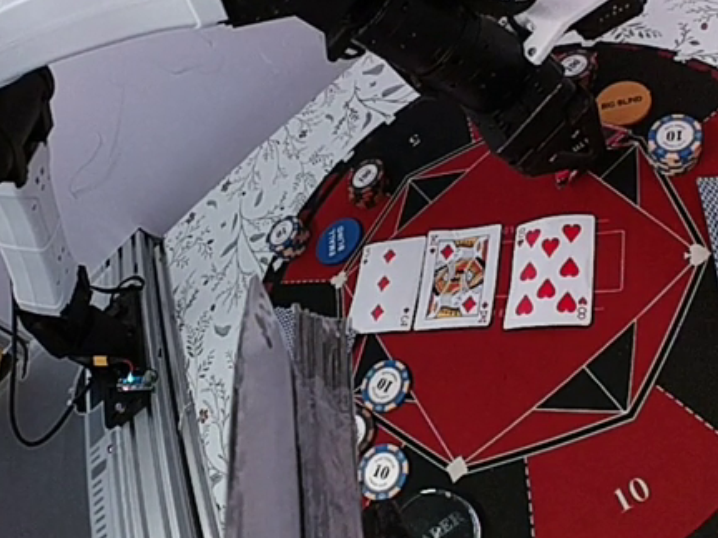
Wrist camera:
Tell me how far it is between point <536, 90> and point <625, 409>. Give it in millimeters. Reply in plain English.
Point <625, 409> lies at a distance from point <536, 90> of about 193 millimeters.
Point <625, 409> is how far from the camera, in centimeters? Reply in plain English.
Point <625, 409> is at a depth of 29.8 centimeters.
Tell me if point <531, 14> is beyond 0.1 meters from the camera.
Yes.
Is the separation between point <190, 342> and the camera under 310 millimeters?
No.
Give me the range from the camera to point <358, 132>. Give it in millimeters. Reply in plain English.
The distance from the camera to point <358, 132> is 595 millimeters.
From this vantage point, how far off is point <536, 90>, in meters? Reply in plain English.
Looking through the camera, point <536, 90> is about 0.313 meters away.
